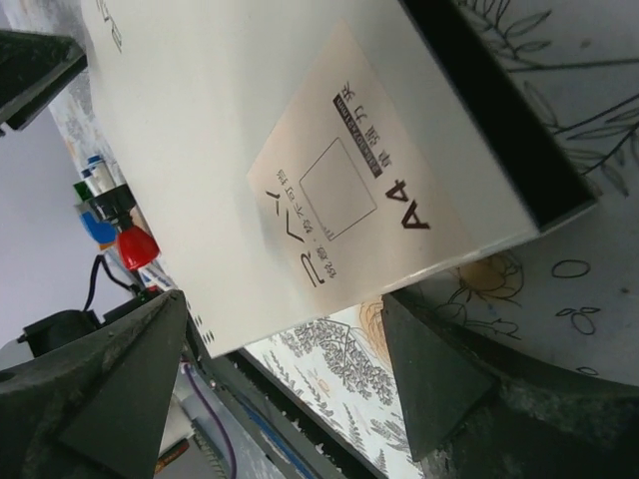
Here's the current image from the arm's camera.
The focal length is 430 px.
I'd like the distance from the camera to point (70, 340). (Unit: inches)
17.9 inches
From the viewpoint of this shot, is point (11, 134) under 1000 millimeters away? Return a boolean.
true
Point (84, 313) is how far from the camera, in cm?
48.6 centimeters
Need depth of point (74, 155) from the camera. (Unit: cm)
57.4 centimeters
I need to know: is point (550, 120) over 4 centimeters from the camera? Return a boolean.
true
